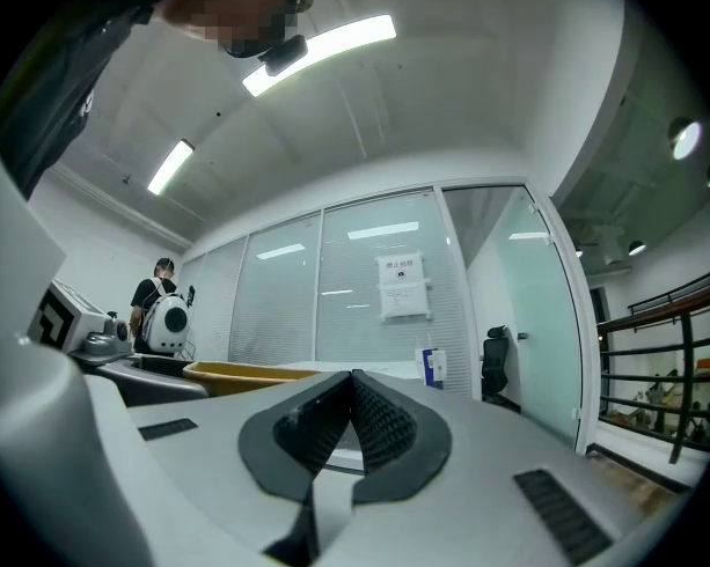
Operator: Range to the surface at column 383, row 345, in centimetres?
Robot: 112.6
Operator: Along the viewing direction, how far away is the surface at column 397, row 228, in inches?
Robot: 53.8
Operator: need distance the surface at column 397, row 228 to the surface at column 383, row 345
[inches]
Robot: 35.7
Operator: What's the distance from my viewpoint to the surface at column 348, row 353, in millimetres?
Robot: 1186
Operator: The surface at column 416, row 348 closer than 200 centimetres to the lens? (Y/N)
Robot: Y
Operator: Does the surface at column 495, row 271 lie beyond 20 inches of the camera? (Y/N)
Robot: Y
